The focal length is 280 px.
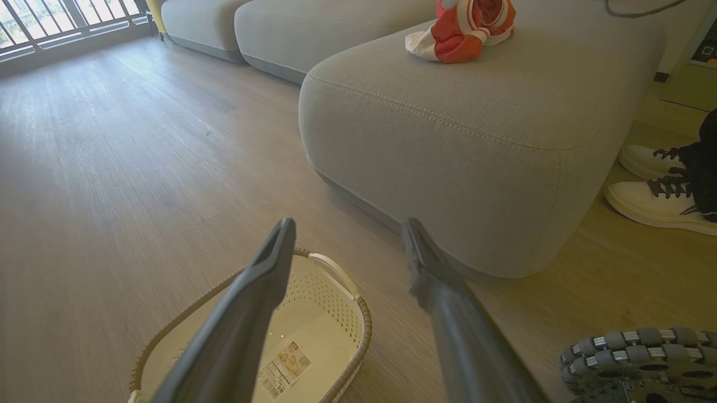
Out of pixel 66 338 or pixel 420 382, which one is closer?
pixel 420 382

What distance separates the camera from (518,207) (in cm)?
35.5

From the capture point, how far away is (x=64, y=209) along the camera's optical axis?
0.823m

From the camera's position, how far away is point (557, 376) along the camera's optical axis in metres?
0.429

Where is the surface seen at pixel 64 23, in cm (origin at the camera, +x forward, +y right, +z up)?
(241.4, -276.1, 161.6)

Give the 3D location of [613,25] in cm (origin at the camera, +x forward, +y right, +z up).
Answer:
(56.7, 56.2, 36.8)

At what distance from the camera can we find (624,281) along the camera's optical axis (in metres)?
0.543

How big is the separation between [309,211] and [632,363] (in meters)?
0.650

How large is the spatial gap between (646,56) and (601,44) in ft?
0.468

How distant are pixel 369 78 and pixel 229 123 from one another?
873 mm

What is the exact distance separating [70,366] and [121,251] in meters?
0.275

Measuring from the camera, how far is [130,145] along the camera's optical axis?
1083mm

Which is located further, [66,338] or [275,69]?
[275,69]

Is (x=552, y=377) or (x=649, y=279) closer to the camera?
(x=552, y=377)

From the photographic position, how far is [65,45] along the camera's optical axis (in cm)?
232.3

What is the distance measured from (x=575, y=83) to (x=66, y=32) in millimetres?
3944

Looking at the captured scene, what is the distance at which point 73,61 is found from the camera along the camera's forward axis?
7.343ft

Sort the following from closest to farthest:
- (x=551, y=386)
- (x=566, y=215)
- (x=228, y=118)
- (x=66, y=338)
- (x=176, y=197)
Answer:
1. (x=566, y=215)
2. (x=551, y=386)
3. (x=66, y=338)
4. (x=176, y=197)
5. (x=228, y=118)

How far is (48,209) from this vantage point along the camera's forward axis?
2.723 feet

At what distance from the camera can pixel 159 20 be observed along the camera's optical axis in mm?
2189

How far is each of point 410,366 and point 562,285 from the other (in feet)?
1.175

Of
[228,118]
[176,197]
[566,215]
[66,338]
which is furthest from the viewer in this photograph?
[228,118]

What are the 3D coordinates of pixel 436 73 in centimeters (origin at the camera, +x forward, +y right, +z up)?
(43.7, 12.8, 19.2)
